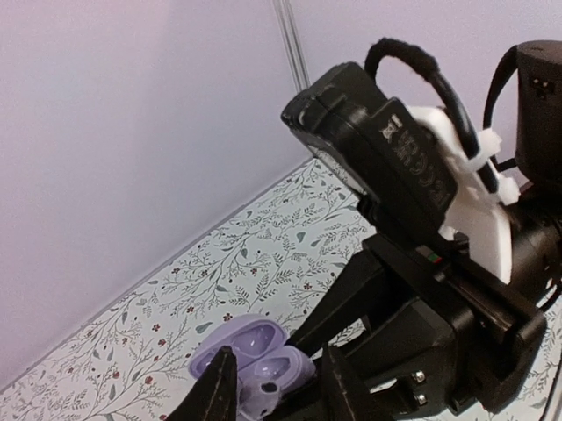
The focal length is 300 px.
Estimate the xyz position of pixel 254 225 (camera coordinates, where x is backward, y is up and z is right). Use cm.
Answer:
(-66.0, -4.3, -5.3)

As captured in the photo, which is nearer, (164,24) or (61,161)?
(61,161)

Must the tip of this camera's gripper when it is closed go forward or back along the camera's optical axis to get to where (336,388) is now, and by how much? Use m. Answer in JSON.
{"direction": "back", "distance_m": 0.026}

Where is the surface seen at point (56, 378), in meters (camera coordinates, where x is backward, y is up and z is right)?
(-0.408, -0.337, -0.434)

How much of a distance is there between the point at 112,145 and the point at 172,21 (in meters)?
0.283

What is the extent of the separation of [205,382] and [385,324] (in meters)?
0.063

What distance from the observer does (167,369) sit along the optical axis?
15.87 inches

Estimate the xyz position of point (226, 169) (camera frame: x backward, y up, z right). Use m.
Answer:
(-0.707, 0.088, -0.125)

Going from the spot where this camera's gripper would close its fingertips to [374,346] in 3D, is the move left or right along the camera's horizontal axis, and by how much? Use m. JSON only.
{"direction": "right", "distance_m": 0.033}

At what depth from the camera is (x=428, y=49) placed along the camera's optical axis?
49.7 centimetres

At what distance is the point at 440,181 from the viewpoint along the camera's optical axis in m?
0.073

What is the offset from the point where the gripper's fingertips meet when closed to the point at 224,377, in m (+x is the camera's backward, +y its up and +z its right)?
(0.021, 0.004, -0.015)

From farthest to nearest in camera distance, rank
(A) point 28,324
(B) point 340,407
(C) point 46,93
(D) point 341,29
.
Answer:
(D) point 341,29, (A) point 28,324, (C) point 46,93, (B) point 340,407

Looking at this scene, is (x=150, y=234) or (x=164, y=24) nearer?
(x=164, y=24)

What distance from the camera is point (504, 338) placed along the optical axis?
72 millimetres

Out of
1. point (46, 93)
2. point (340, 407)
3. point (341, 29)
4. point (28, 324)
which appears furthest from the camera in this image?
point (341, 29)

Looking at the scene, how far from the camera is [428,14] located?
17.73 inches

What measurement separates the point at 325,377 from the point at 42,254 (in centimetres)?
60.2

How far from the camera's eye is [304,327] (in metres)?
0.121

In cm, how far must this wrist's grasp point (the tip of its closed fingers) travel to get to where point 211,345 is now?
3.4

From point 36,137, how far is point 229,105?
1.398ft

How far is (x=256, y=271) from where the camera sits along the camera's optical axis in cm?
54.4

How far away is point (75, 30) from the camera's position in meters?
0.392

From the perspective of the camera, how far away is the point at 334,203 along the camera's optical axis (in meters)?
0.653

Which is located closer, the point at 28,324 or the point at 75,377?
the point at 75,377

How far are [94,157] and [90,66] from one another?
175mm

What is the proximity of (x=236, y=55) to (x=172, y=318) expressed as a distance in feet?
1.915
